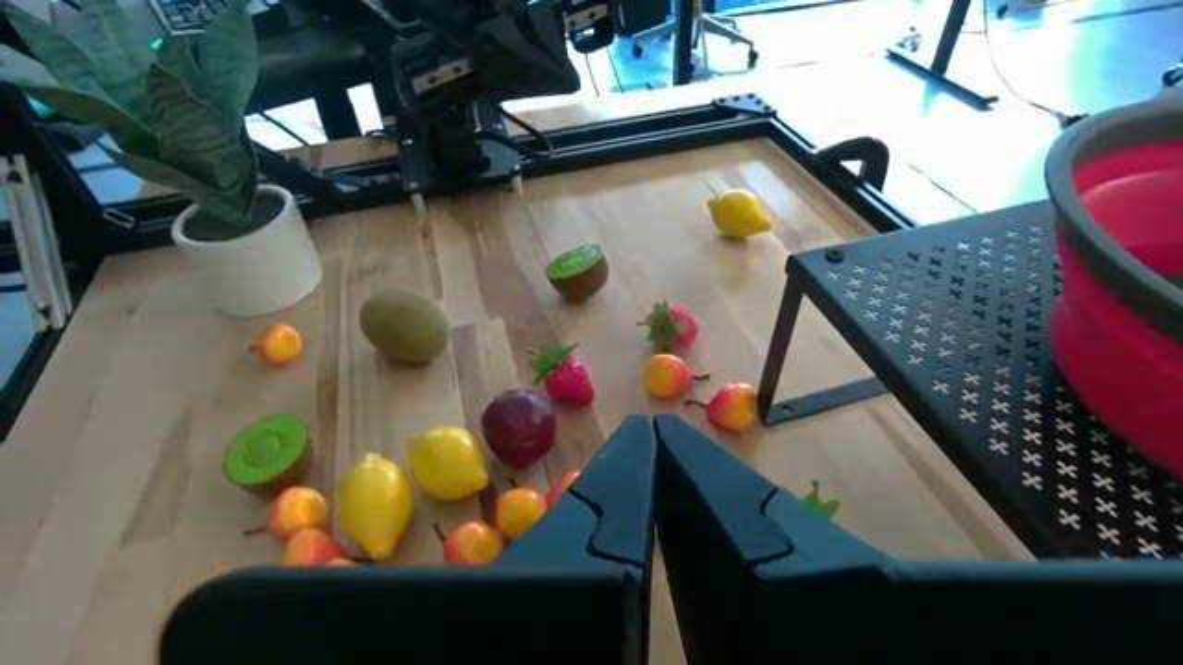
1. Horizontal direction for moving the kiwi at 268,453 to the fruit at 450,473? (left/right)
Right
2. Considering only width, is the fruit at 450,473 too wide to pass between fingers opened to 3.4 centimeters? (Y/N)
Y
